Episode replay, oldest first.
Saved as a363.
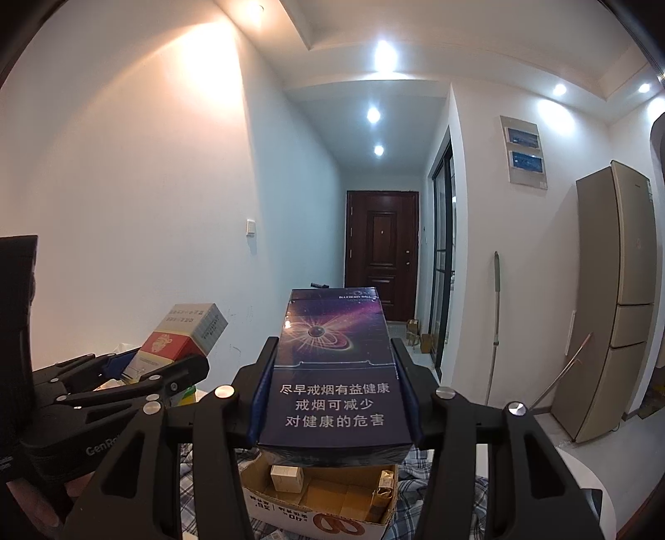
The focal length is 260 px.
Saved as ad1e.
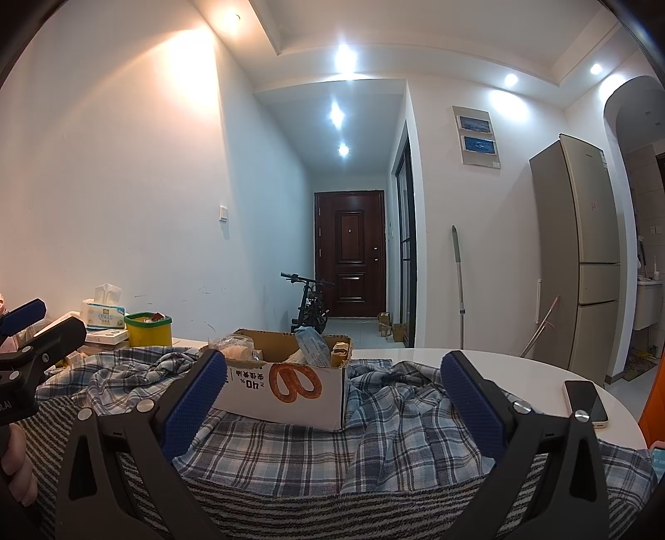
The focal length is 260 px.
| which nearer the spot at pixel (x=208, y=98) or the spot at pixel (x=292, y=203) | the spot at pixel (x=208, y=98) |
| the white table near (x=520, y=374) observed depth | 37.8 centimetres |
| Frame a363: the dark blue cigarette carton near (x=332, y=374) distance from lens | 9.0 centimetres |
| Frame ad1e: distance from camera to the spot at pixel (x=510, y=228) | 145.3 centimetres |
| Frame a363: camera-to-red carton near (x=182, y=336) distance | 15.1 centimetres |
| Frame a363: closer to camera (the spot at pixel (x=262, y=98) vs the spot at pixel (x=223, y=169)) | the spot at pixel (x=223, y=169) |
